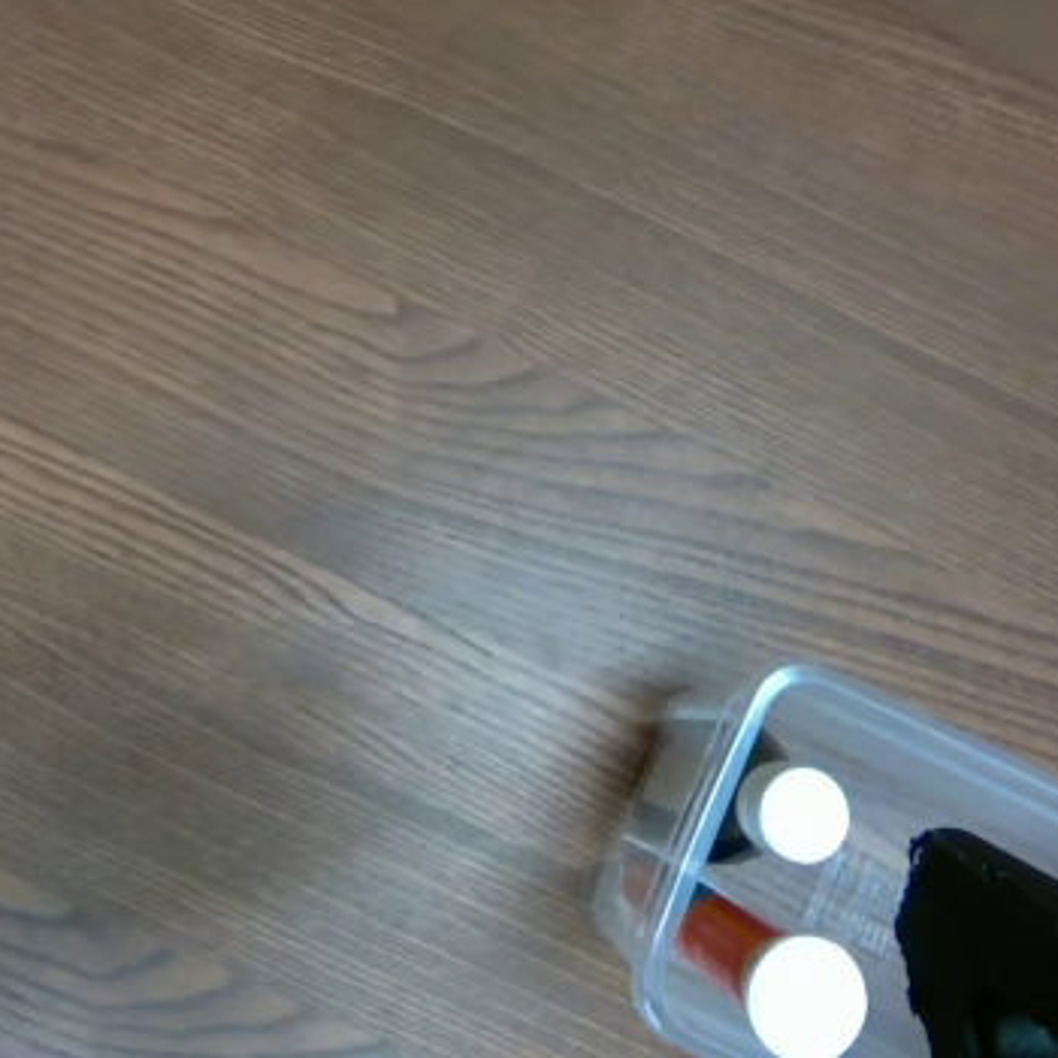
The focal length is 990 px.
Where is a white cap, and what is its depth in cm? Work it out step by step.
Position in the image: (805, 996)
Edge pixels: (745, 996), (866, 996)
Apparent span = 866 − 745 = 121 px
True span ≈ 3.5 cm
Distance = focal length × true span / apparent span = 990 × 3.5 / 121 = 28.6 cm
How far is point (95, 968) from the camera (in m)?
0.382
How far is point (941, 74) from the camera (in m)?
0.491
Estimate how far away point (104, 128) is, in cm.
43.2
